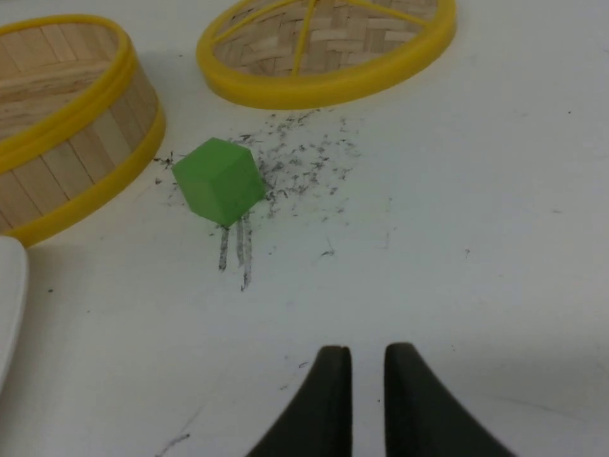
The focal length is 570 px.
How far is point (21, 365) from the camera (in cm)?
29.3
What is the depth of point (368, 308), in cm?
27.6
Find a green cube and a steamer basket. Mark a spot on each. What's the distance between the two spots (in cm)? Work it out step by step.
Green cube: pixel (220, 183), depth ≈ 32.5 cm
Steamer basket: pixel (45, 121), depth ≈ 33.5 cm
Gap across the image ≈ 10.9 cm
Depth gap = 33.5 - 32.5 = 1.0 cm
Straight-line distance = sqrt(gap across the image^2 + depth gap^2) = sqrt(10.9^2 + 1.0^2) = 10.9 cm
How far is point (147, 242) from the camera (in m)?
0.34
